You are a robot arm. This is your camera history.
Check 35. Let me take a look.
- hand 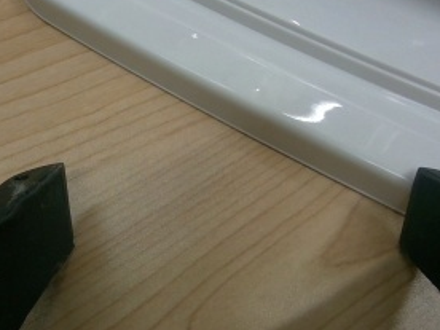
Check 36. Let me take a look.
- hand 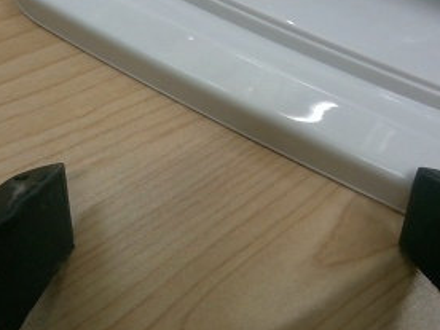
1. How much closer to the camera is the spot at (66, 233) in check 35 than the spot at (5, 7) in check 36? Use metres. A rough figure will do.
0.06
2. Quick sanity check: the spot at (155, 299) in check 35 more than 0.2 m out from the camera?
No.
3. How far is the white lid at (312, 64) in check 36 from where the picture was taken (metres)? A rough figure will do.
0.12
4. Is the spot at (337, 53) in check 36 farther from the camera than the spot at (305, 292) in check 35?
Yes.
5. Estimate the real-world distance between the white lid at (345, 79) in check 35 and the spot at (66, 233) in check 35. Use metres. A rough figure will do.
0.09
